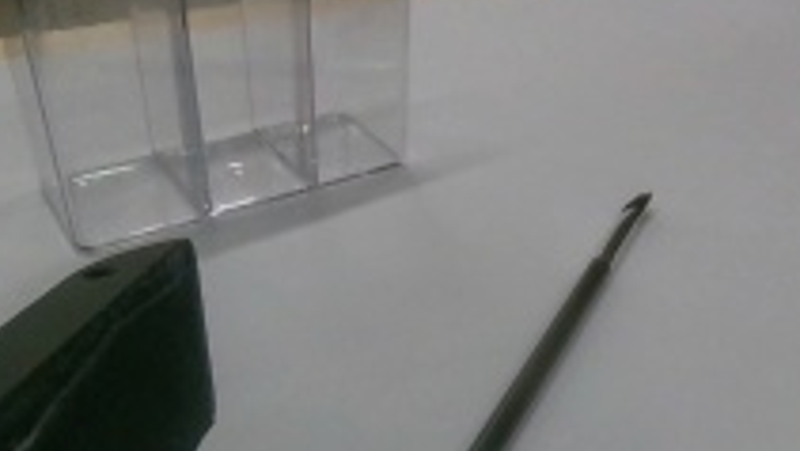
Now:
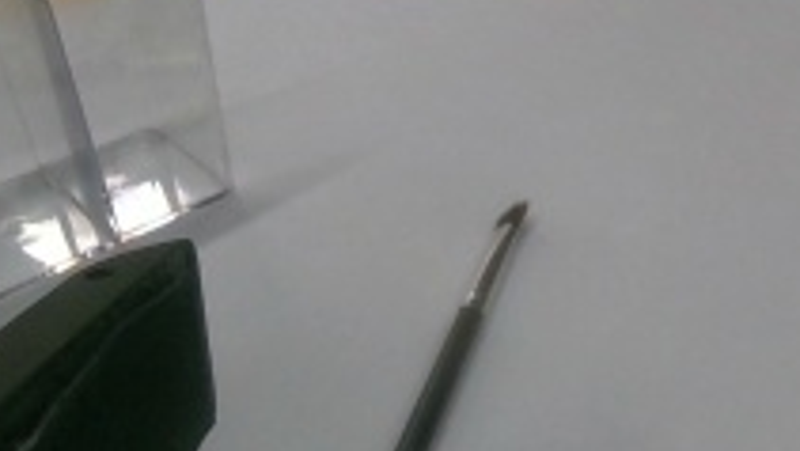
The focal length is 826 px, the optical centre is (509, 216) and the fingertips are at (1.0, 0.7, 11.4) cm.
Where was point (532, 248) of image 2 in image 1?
[652, 230]
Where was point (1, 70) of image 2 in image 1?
[245, 57]
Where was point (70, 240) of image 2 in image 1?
[282, 182]
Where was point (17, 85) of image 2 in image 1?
[255, 70]
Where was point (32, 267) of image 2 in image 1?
[247, 202]
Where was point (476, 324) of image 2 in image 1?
[603, 276]
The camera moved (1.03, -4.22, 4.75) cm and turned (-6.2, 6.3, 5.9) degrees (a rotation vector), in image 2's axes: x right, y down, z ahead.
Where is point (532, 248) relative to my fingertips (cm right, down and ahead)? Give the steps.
In image 1: (652, 230)
Lens distortion: small
Corrected for the turn = (652, 230) rotated by (6.2, -6.3, -5.9) degrees = (556, 131)
Disparity in y = 131 − 248 = -117 px
Pixels from centre = 131 − 216 = -85 px
Depth = (focal length × move down − pixels from centre × move ahead) ÷ disparity = (826 × (-4.22) − (-85) × 4.75) ÷ (-117) = (-3485.72 − (-403.75)) ÷ (-117) = -3081.97 ÷ (-117) = 26.3 cm
Right of the camera = (x − centre x) × depth ÷ focal length = (532 − 509) × 26.3 ÷ 826 = 0.7 cm
Down from the camera = (y − centre y) × depth ÷ focal length = (248 − 216) × 26.3 ÷ 826 = 1.0 cm
Offset = (right, down, depth) − fingertips = (0.7, 1.0, 26.3) − (1.0, 0.7, 11.4) = (-0.3, 0.3, 14.9) cm
Would the fingertips close on that exact spot? no
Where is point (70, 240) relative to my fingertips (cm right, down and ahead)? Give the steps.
In image 1: (282, 182)
Lens distortion: small
Corrected for the turn = (282, 182) rotated by (6.2, -6.3, -5.9) degrees = (171, 118)
Disparity in y = 118 − 240 = -122 px
Pixels from centre = 118 − 216 = -98 px
Depth = (focal length × move down − pixels from centre × move ahead) ÷ disparity = (826 × (-4.22) − (-98) × 4.75) ÷ (-122) = (-3485.72 − (-465.5)) ÷ (-122) = -3020.22 ÷ (-122) = 24.8 cm
Right of the camera = (x − centre x) × depth ÷ focal length = (70 − 509) × 24.8 ÷ 826 = -13.2 cm
Down from the camera = (y − centre y) × depth ÷ focal length = (240 − 216) × 24.8 ÷ 826 = 0.7 cm
Offset = (right, down, depth) − fingertips = (-13.2, 0.7, 24.8) − (1.0, 0.7, 11.4) = (-14.2, 0.0, 13.4) cm
Would the fingertips close on that exact spot? no
